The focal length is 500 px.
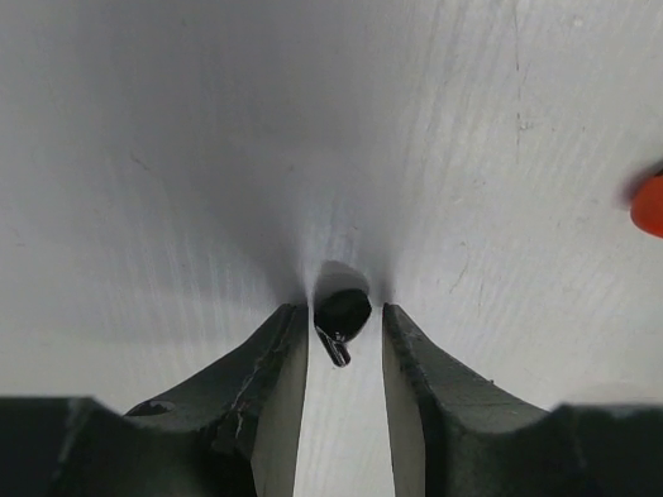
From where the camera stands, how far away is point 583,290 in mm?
151

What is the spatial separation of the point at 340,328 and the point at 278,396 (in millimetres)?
57

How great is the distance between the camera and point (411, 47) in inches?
4.05

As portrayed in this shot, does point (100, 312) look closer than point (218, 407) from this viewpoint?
No

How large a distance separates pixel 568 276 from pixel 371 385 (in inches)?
3.00

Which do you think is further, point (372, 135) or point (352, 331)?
point (352, 331)

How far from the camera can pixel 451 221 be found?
5.21 inches

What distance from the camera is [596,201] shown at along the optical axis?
130 millimetres

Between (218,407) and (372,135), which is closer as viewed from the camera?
(218,407)

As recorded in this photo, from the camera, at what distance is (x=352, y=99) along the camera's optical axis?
4.31 inches

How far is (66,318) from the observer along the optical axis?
0.148 meters

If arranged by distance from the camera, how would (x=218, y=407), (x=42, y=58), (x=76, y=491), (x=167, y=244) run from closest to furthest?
1. (x=76, y=491)
2. (x=218, y=407)
3. (x=42, y=58)
4. (x=167, y=244)

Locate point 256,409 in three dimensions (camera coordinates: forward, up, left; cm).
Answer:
(7.3, -2.4, 1.1)

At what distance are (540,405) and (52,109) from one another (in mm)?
189

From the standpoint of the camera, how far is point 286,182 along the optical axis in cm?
12.3

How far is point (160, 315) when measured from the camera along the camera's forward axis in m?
0.149

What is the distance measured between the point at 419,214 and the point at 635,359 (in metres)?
0.110

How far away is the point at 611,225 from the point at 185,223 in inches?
4.57

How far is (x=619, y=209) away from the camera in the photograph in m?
0.132

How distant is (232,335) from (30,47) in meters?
0.093

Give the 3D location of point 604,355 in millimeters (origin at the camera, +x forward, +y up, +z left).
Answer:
(174, -38, -97)

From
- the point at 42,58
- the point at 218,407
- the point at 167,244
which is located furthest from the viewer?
the point at 167,244

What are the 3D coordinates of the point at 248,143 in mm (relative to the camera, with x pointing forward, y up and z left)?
(115, 24, 19)
